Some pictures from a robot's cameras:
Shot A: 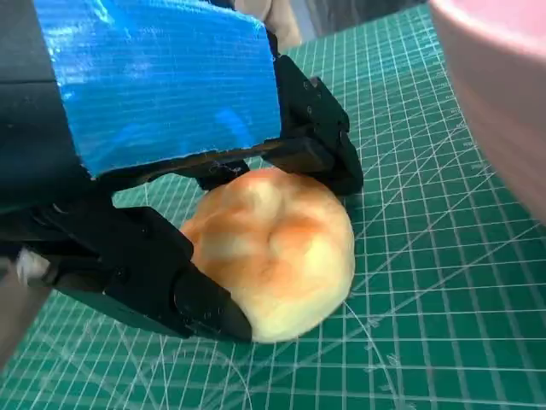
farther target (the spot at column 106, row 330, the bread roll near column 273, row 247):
The spot at column 106, row 330.
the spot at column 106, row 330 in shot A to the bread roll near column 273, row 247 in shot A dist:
5 in.
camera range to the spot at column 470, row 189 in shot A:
6 in.
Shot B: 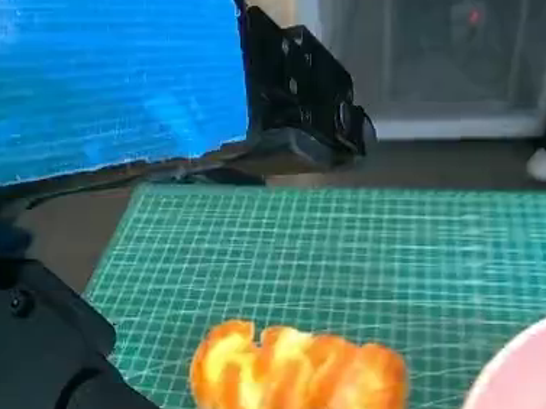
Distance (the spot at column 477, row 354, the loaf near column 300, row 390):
5 in.
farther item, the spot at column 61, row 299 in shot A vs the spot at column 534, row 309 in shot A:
The spot at column 61, row 299 in shot A.
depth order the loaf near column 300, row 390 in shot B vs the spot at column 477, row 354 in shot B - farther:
The spot at column 477, row 354 in shot B.
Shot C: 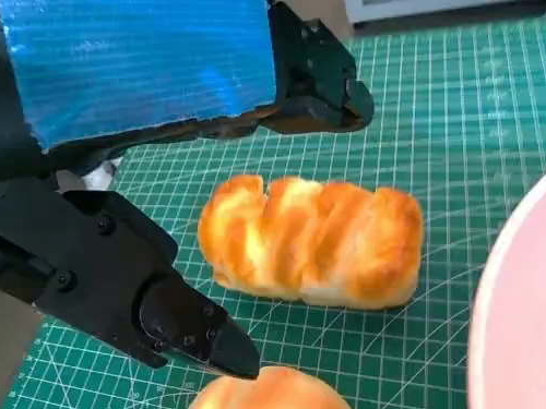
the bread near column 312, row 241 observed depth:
8 in.
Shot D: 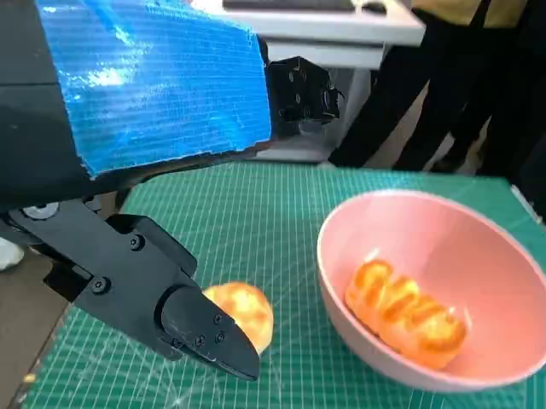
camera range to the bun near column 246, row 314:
11 in.
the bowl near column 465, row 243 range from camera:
14 in.
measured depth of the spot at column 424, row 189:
21 in.
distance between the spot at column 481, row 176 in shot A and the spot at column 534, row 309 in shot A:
3 in.
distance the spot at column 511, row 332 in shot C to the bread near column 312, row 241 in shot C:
4 in.
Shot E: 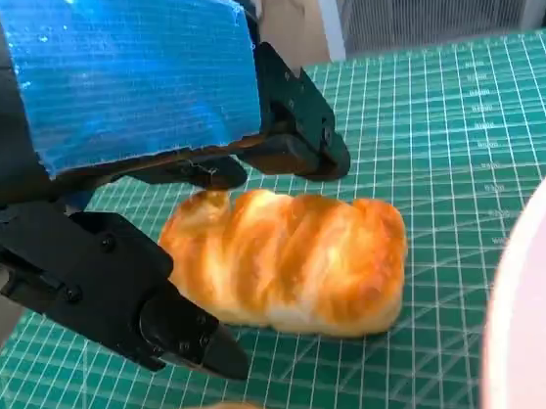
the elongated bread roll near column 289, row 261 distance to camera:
6 in.
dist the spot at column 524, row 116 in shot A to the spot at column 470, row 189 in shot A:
4 in.
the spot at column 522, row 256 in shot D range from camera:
12 in.
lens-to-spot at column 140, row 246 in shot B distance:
17 in.
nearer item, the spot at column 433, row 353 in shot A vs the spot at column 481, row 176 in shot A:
The spot at column 433, row 353 in shot A.
